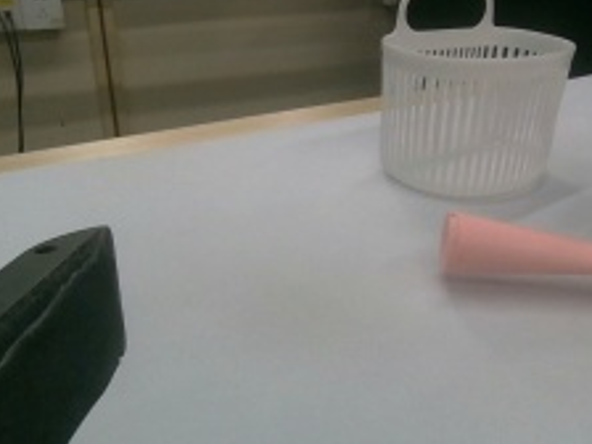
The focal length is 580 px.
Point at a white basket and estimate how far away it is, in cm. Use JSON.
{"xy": [474, 104], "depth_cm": 34.5}
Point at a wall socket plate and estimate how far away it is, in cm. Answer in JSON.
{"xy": [19, 14], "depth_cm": 125.7}
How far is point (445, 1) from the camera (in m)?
1.46
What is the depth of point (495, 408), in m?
0.22
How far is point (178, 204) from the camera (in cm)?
35.9
